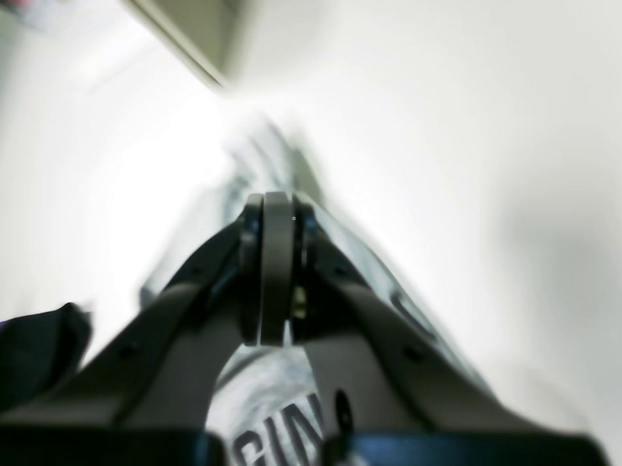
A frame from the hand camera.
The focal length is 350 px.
The distance from the camera to the surface at (418,178) is 272 mm.
Taking depth into account, the surface at (406,128) and the surface at (545,283) are 151 mm apart.
A straight line from the surface at (513,296) to the surface at (447,343) would be 47 mm long.
